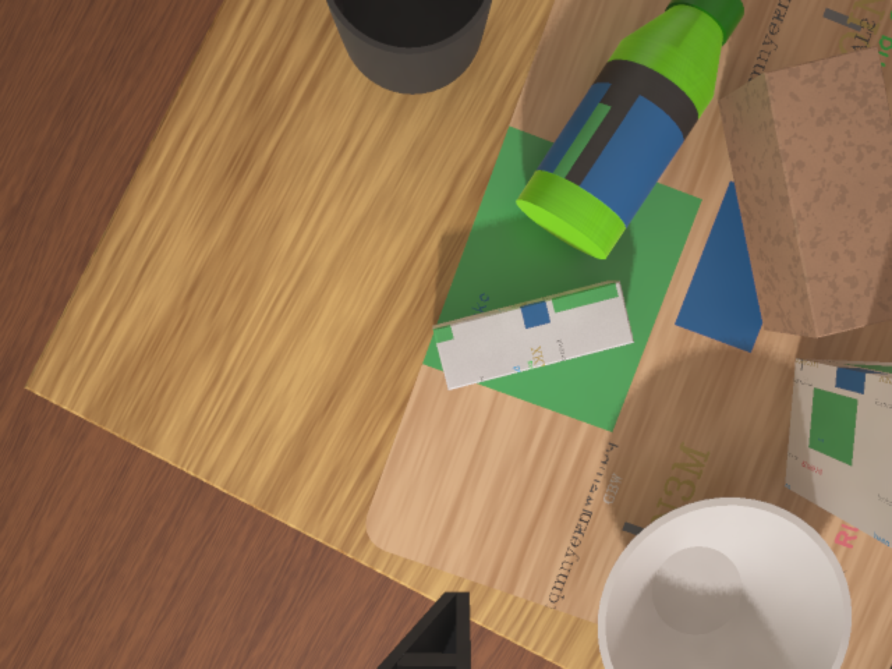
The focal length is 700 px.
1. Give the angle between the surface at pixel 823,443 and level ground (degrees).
90
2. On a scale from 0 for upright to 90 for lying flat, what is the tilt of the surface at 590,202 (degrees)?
87
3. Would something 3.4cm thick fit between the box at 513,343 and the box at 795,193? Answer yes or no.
yes
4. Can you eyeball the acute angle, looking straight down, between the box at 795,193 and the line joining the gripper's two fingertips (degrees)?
76
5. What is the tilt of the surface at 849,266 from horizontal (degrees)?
0
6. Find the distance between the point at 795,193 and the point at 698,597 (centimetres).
19.7
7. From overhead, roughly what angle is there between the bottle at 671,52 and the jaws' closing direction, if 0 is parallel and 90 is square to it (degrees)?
57
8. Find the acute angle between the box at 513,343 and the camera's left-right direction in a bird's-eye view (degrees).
14
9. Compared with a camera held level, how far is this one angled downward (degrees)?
85
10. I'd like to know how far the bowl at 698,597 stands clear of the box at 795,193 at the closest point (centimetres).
7.5
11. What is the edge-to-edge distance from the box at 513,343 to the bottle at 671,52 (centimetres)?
1.1
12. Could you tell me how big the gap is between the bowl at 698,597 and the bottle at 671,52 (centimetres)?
11.4
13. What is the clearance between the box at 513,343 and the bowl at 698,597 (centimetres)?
7.5
